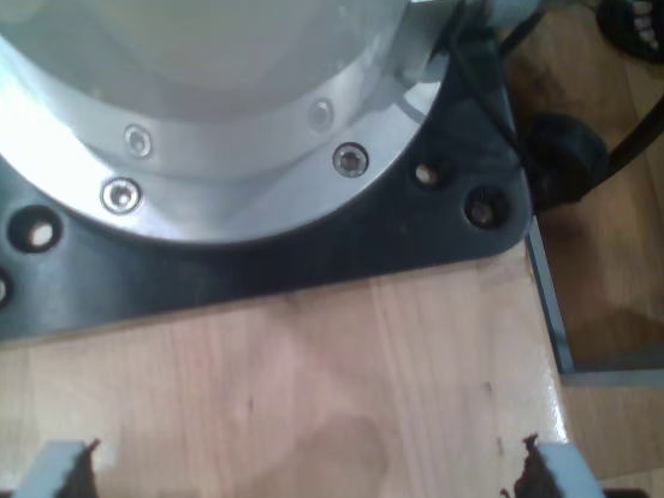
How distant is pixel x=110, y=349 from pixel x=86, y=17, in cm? ~9.1 cm
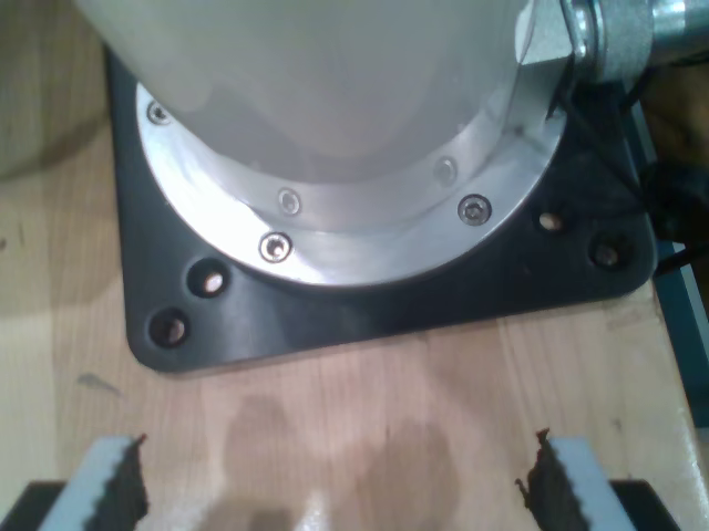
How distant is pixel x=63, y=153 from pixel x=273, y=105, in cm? ~12.2 cm
